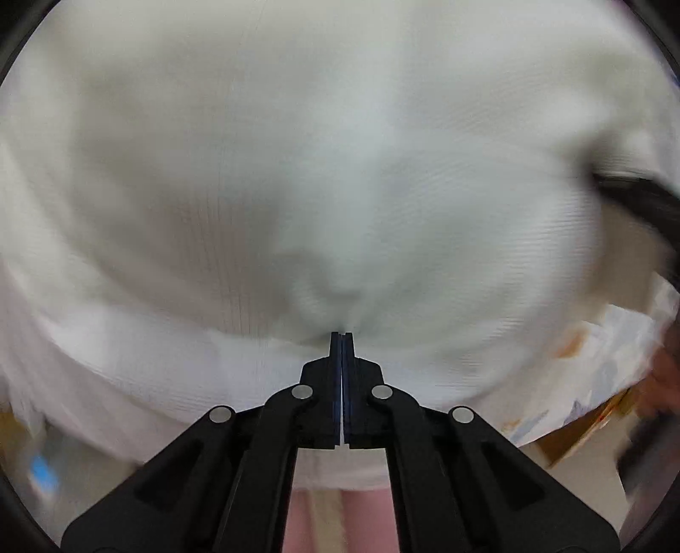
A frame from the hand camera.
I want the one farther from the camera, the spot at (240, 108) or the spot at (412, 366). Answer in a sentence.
The spot at (412, 366) is further.
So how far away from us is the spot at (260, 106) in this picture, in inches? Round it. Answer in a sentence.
I'd estimate 3 inches.
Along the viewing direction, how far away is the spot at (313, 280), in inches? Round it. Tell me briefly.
Roughly 4 inches.
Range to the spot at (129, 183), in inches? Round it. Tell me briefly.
Estimated at 3 inches.
